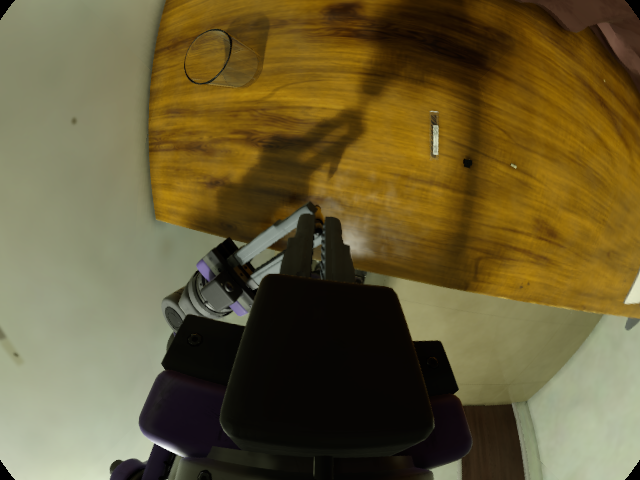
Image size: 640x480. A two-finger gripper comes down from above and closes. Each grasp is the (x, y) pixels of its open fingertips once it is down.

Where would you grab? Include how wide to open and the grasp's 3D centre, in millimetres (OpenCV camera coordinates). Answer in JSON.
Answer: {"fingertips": [[206, 89], [234, 32]], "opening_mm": 90, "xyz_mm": [-135, -242, 230]}

